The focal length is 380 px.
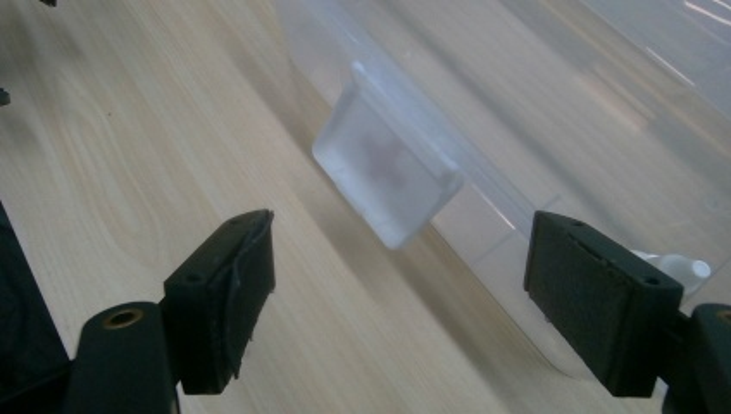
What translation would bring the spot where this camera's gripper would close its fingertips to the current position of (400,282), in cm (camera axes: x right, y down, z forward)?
(1.2, 3.8, 10.9)

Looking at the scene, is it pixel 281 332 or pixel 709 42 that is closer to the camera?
pixel 281 332

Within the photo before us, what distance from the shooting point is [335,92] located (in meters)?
0.25

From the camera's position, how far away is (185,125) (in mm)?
258

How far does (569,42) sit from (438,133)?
8.13 inches

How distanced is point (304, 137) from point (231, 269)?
0.624 feet

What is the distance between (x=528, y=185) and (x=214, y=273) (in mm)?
218

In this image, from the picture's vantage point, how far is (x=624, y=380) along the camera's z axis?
70 mm

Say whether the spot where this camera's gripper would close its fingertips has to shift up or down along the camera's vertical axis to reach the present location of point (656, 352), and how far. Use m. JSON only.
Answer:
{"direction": "down", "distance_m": 0.020}

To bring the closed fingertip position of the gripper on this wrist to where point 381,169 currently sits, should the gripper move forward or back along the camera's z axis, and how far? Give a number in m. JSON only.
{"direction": "forward", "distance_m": 0.060}

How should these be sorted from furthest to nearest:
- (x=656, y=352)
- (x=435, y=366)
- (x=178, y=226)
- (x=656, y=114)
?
(x=656, y=114) > (x=178, y=226) > (x=435, y=366) > (x=656, y=352)

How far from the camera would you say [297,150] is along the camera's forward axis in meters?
0.25

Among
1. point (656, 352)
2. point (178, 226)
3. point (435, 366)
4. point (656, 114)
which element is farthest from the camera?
point (656, 114)

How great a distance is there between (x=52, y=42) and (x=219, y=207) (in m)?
0.20

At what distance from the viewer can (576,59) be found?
271mm

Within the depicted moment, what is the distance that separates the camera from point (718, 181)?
240 mm

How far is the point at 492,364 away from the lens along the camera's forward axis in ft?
0.68

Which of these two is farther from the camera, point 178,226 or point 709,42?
point 709,42

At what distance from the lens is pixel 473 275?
0.729ft

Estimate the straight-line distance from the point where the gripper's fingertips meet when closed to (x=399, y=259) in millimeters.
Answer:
117

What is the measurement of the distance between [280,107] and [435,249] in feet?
0.47

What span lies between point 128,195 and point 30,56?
0.15 m

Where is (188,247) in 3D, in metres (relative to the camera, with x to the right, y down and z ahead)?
(-0.108, 0.025, 0.230)

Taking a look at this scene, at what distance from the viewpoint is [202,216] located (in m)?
0.24

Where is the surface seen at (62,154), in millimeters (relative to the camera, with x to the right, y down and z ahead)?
(-205, -35, 252)

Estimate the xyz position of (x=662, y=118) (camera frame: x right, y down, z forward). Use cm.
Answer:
(20.5, -6.1, 25.5)
